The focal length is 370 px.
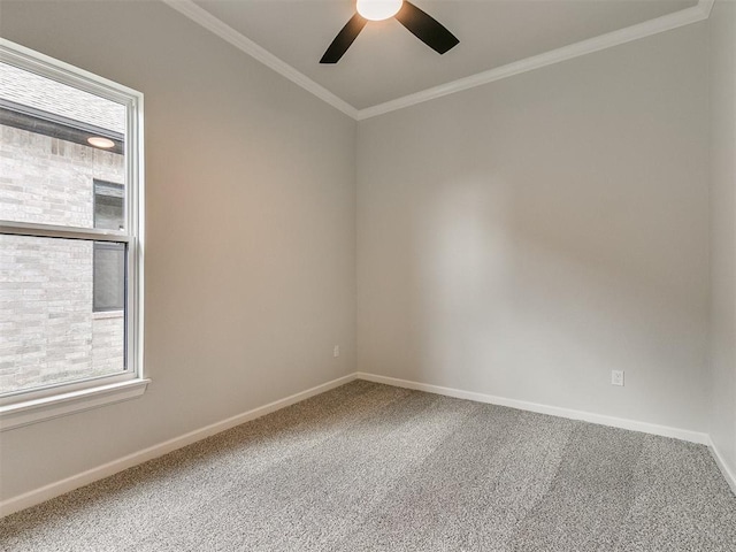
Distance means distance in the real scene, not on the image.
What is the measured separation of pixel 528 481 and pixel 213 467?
171 centimetres

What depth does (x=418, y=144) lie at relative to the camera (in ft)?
11.4

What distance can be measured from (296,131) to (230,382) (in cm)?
205

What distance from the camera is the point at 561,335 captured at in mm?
2818

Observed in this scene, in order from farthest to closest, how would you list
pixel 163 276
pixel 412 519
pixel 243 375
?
pixel 243 375 > pixel 163 276 > pixel 412 519

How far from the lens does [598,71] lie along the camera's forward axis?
2680 millimetres

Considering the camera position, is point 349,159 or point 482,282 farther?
point 349,159

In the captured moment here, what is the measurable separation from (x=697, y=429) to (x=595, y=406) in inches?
22.0

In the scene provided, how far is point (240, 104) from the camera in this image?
105 inches

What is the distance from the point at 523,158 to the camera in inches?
117

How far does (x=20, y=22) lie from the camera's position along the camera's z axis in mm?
1697

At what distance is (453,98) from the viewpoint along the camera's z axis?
330cm

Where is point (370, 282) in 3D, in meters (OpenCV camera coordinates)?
(0.03, 0.06, 3.77)

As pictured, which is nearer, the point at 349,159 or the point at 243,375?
the point at 243,375

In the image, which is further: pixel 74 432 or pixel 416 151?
pixel 416 151

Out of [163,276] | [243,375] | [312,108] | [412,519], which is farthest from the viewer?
[312,108]

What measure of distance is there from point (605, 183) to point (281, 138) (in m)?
2.44

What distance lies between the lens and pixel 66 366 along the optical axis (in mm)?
1932

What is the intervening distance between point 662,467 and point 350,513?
1753mm

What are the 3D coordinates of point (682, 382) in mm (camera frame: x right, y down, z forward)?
(2036, 689, 2426)

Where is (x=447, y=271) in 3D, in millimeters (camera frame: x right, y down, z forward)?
(708, -36, 3320)

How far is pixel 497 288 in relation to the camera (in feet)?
10.1

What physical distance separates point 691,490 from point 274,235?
2.92 metres
